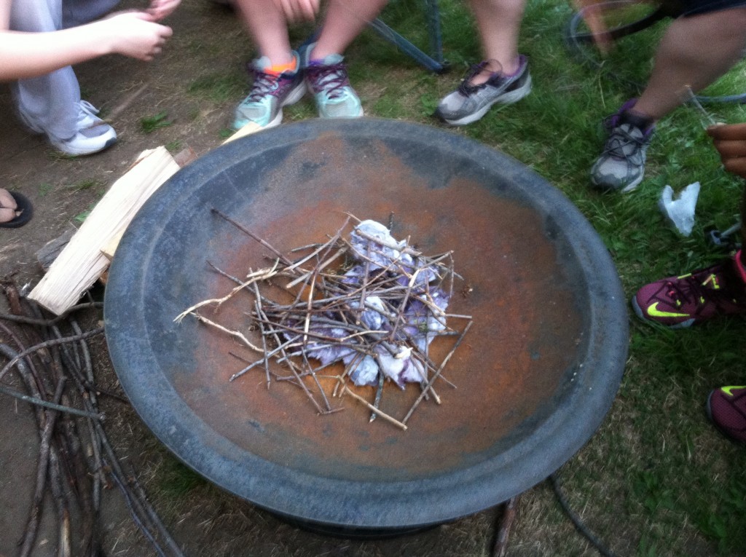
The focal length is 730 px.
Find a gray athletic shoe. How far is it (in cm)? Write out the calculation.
Position in the image: (484, 93)
Endpoints: (436, 116), (528, 72)
Span in pixels = √((528 - 436)² + (116 - 72)²) = 102 px
Actual span ≈ 20.4 cm
Distance = focal length · actual span / span in pixels = 730 · 20.4 / 102 = 146.0 cm
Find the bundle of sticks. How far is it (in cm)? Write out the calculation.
Position in the image: (347, 314)
Endpoints: (181, 312), (470, 321)
Span in pixels = √((470 - 181)² + (321 - 312)²) = 289 px
Actual span ≈ 37.0 cm
Distance = focal length · actual span / span in pixels = 730 · 37.0 / 289 = 93.5 cm
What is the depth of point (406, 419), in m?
0.861
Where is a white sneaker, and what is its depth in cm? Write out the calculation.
Position in the image: (84, 133)
Endpoints: (24, 124), (116, 135)
Span in pixels = √((116 - 24)² + (135 - 124)²) = 93 px
Actual span ≈ 17.9 cm
Distance = focal length · actual span / span in pixels = 730 · 17.9 / 93 = 140.5 cm
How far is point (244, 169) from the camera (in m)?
0.960
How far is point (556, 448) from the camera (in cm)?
76.5
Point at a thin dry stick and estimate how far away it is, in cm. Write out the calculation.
Position in the image: (230, 295)
Endpoints: (174, 320), (279, 261)
Span in pixels = √((279 - 174)² + (320 - 261)²) = 120 px
Actual span ≈ 15.6 cm
Distance = focal length · actual span / span in pixels = 730 · 15.6 / 120 = 94.9 cm
